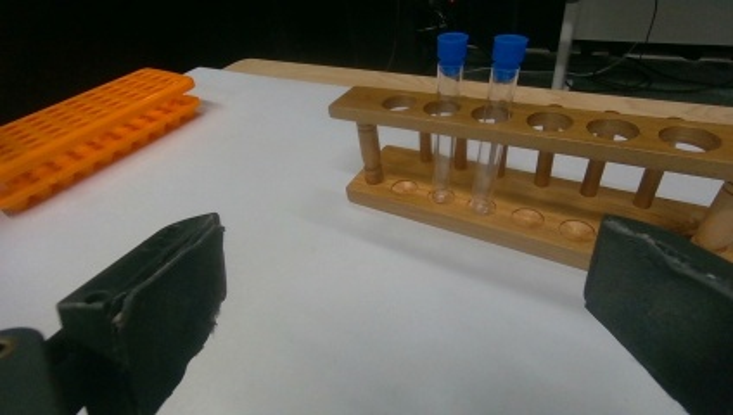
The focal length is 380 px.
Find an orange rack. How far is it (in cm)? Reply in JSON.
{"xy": [80, 134], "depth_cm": 38.7}
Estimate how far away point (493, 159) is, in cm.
23.0
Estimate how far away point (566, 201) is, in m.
0.251
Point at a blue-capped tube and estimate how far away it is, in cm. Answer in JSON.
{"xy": [510, 44], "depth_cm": 18.5}
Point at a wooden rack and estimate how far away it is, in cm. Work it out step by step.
Location: (543, 222)
Edge pixels: (523, 252), (538, 106)
Size in pixels = sqrt((538 - 523)**2 + (252 - 106)**2) = 147 px
True size ~ 9.1 cm
Depth = focal length * true size / size in pixels = 380 * 9.1 / 147 = 23.5 cm
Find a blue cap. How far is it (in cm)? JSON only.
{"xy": [453, 38], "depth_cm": 20.2}
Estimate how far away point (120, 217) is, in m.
0.341
